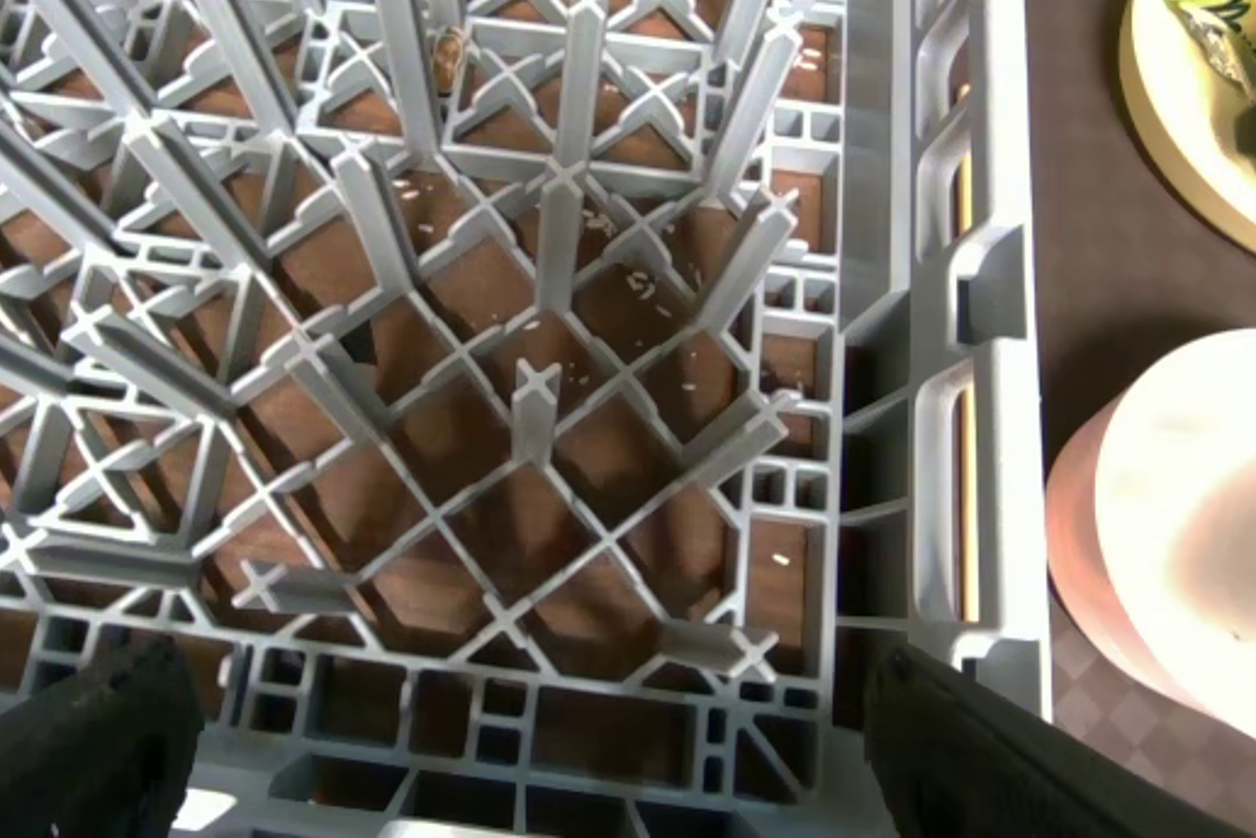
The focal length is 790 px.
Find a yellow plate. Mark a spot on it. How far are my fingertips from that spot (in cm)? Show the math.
Where the fingertips would meet: pixel (524, 680), depth ≈ 9.5 cm
Yellow plate: pixel (1184, 98), depth ≈ 29.6 cm
Ahead = object depth - fingertip depth = 29.6 - 9.5 = 20.1 cm
Right of the fingertips ≈ 24.8 cm
Down from the fingertips ≈ -14.8 cm
Straight-line distance = √(ahead² + right² + down²) = √(20.1² + 24.8² + (-14.8)²) = 35.2 cm
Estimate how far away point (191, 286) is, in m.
0.272
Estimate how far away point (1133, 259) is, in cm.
28.8
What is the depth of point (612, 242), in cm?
27.6
